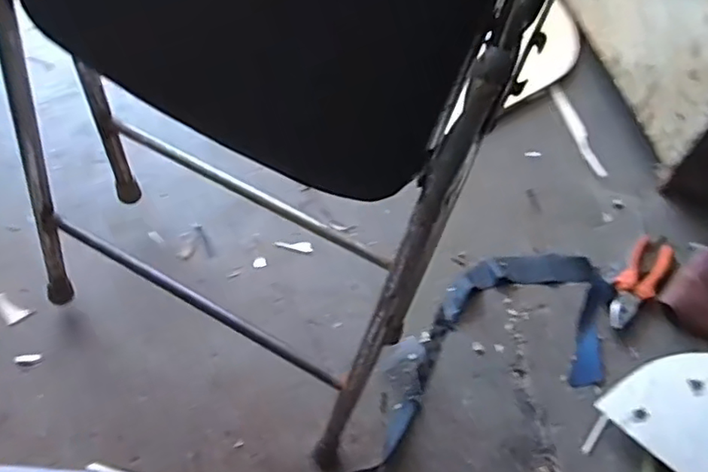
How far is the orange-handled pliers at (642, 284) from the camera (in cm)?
81.1
